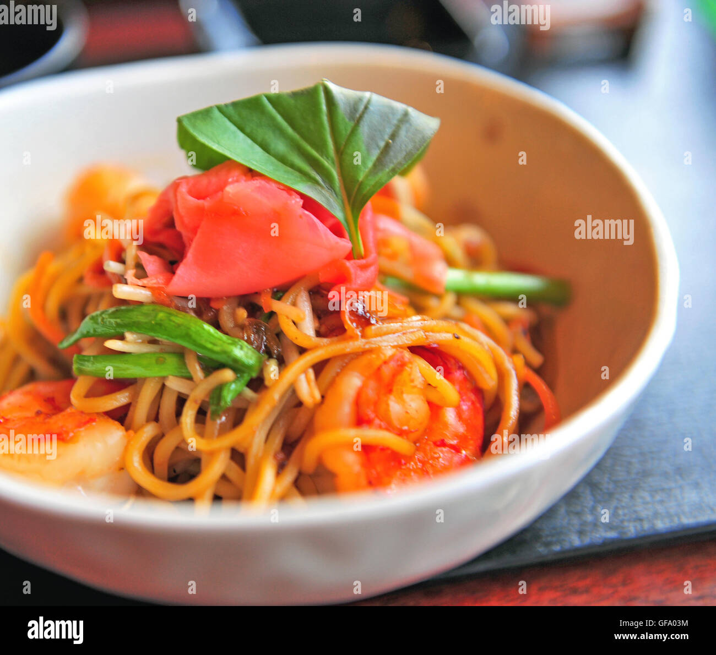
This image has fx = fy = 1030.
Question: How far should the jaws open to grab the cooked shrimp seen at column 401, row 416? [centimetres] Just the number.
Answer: 3.8

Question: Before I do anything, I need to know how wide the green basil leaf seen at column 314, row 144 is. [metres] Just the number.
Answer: 0.058

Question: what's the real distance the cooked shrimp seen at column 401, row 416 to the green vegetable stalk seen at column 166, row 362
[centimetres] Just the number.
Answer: 5.6

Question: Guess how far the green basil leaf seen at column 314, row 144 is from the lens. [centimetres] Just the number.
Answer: 24.3

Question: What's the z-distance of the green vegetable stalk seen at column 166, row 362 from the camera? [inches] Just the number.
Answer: 9.5

